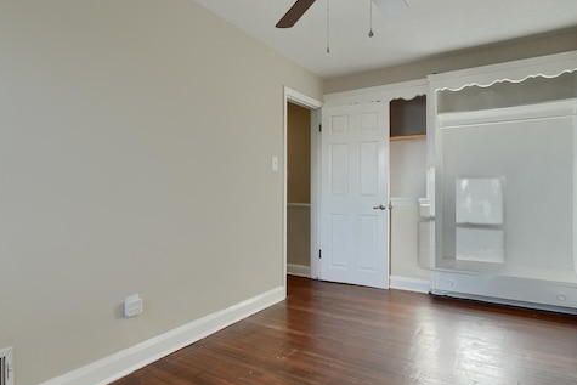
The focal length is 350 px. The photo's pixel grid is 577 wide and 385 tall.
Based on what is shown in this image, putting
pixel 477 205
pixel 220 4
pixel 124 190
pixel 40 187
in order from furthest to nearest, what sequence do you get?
1. pixel 477 205
2. pixel 220 4
3. pixel 124 190
4. pixel 40 187

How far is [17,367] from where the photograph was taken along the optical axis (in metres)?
1.64

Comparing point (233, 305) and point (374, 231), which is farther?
point (374, 231)

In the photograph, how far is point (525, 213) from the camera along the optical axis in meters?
3.67

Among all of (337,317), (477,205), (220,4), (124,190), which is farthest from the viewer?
(477,205)

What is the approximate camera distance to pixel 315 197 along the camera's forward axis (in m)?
4.36

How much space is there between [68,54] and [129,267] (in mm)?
1232

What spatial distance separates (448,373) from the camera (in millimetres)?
2123

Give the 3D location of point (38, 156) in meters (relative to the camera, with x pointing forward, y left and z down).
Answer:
(1.71, 1.22, -0.18)

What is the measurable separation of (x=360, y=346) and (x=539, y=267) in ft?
7.63

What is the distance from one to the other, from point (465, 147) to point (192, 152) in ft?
9.84

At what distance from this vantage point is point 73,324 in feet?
6.09

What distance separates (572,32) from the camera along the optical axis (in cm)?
312

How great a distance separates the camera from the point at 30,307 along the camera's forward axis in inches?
66.6

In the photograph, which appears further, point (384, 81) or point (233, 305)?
point (384, 81)

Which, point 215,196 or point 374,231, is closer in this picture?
point 215,196

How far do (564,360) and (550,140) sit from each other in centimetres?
215

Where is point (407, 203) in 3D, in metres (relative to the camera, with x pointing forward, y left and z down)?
(3.96, -1.33, 0.12)

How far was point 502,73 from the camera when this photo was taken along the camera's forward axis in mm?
3388

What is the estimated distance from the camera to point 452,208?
3.94m

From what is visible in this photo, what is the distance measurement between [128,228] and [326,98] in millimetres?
2941

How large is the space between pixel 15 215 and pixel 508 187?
4162mm

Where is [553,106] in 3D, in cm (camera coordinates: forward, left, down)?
(347, -258, -84)
